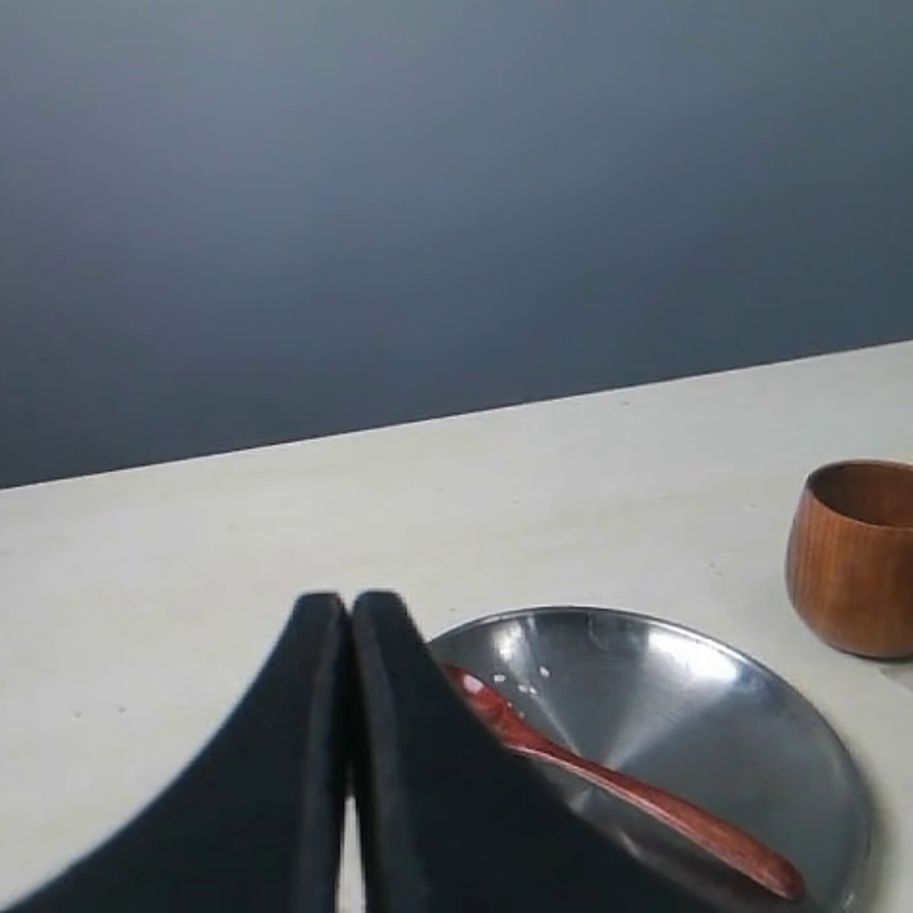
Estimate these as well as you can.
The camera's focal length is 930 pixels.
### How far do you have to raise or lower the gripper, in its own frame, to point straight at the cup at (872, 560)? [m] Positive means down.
0.137

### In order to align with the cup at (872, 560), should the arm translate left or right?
right

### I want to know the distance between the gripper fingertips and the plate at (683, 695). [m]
0.365

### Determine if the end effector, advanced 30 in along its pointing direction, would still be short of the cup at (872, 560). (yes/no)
No

